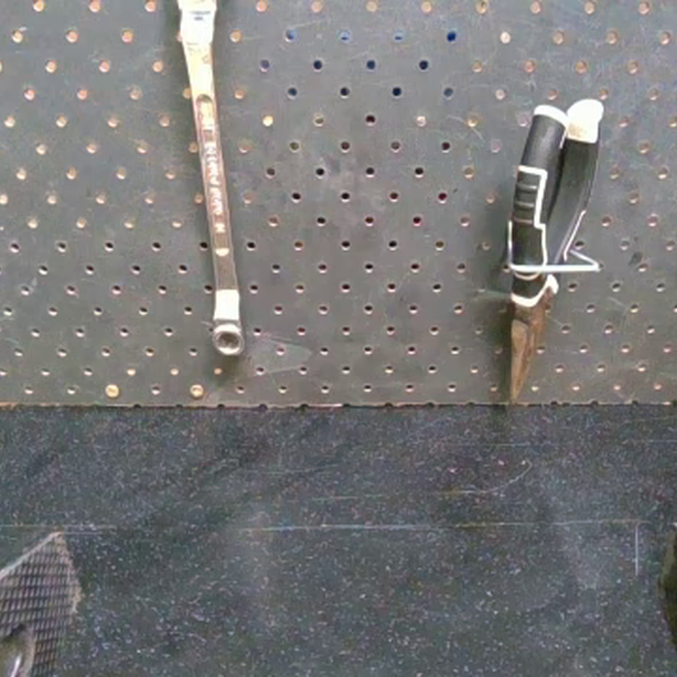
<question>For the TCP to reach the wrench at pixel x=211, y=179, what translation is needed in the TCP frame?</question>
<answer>Left: 87 mm, up: 9 mm and forward: 238 mm</answer>
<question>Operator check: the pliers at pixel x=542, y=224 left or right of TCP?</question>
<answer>Right</answer>
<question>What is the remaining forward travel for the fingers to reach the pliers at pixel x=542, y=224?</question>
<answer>~229 mm</answer>
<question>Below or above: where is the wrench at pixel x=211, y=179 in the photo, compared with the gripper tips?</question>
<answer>Above</answer>
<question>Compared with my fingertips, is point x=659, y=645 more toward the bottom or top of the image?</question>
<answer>Bottom</answer>
